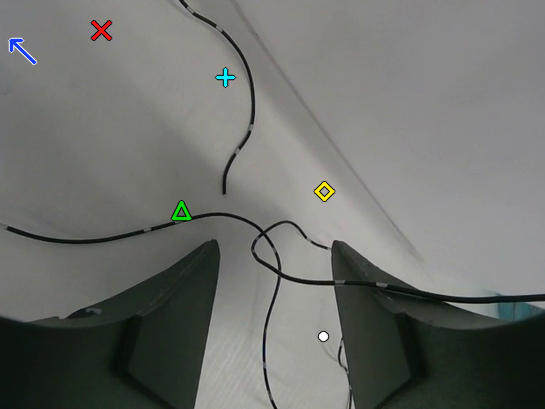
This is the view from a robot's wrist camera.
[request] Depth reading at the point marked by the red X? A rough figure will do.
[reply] 126 millimetres.
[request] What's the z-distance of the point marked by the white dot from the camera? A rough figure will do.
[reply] 204 millimetres.
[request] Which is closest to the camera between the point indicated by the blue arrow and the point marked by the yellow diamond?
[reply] The point indicated by the blue arrow.
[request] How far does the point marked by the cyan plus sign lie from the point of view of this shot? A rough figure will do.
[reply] 156 millimetres.
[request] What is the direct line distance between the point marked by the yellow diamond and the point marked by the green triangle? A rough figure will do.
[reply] 85 millimetres.
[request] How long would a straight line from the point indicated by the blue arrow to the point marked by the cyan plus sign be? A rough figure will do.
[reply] 77 millimetres.
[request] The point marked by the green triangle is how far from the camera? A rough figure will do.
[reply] 148 millimetres.
